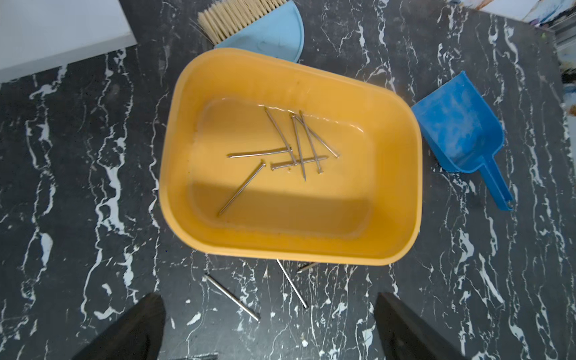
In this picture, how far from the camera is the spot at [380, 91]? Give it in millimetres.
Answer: 229 millimetres
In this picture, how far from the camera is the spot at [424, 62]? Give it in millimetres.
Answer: 341 millimetres
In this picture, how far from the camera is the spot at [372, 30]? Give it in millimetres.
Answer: 318 millimetres
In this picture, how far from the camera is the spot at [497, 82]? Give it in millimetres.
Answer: 384 millimetres
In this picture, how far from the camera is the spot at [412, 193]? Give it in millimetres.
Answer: 235 millimetres
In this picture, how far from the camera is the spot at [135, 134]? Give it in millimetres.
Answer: 215 millimetres
